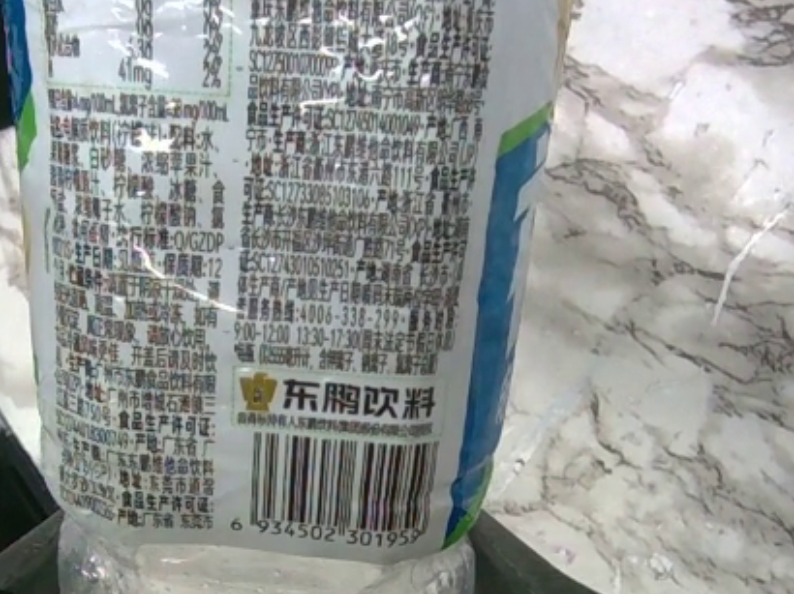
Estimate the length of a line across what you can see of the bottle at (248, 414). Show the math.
Actual size ≈ 5.5 cm
Endpoints: (41, 414), (502, 414)
Size in pixels = 502 - 41 = 461 px
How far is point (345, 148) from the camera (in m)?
0.08
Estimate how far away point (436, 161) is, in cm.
8.5
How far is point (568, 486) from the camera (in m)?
0.31
